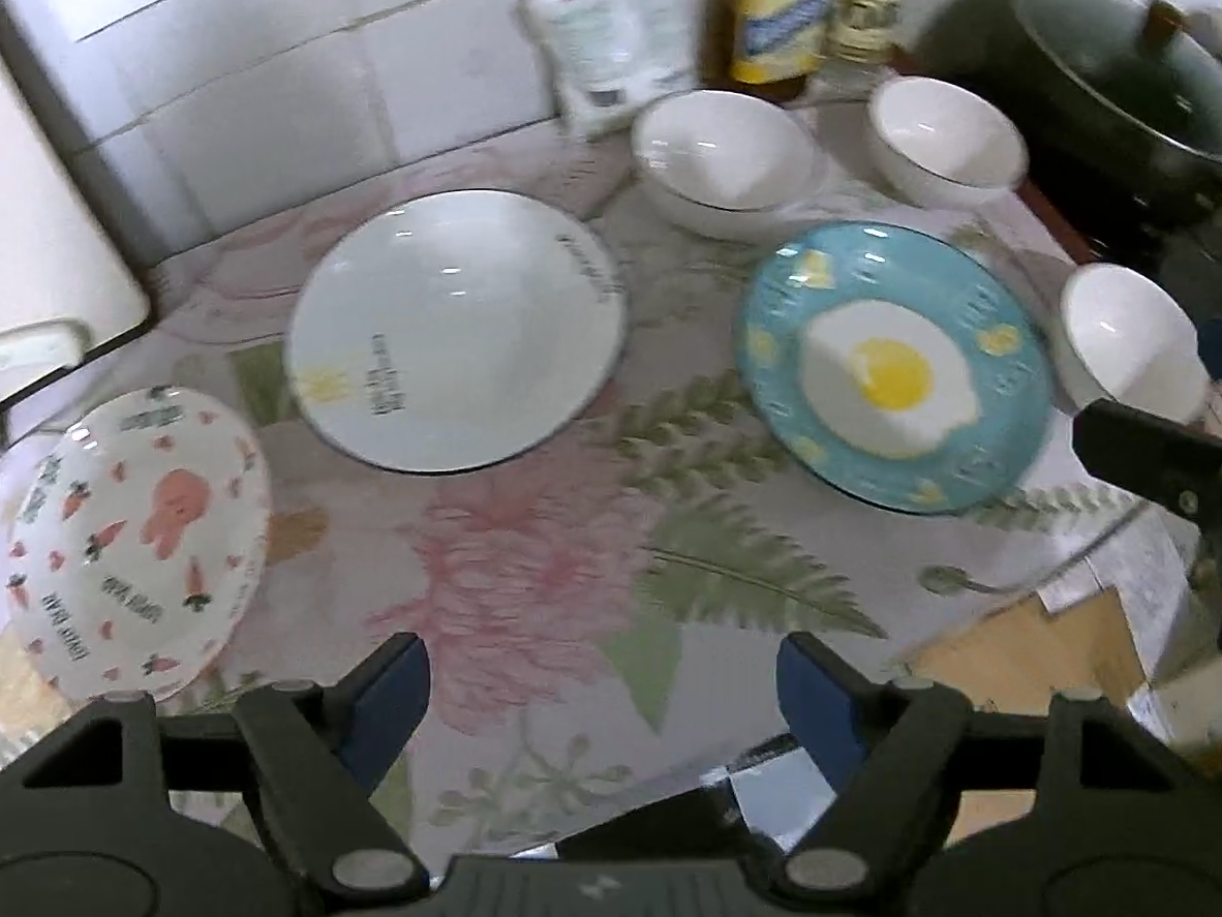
- Which is the narrower of the two in the real world, the small bowl at (945, 148) or the bunny-print plate at (134, 549)?
- the small bowl
- Does the white deep plate at (462, 325) measure more than 0.14m in width?
- yes
- Which way does the bunny-print plate at (134, 549) need to move, left or right, to be horizontally centred in the photo?
- right
- As the frame is displayed, does the white deep plate at (462, 325) sit down or up from the bunny-print plate at (134, 549)?
- up
- Which horizontal direction does the bunny-print plate at (134, 549) take toward the white deep plate at (462, 325) in this image, right or left?
- right
- Quick one: in the image, is the small bowl at (945, 148) right of the bunny-print plate at (134, 549) or left of it?
- right
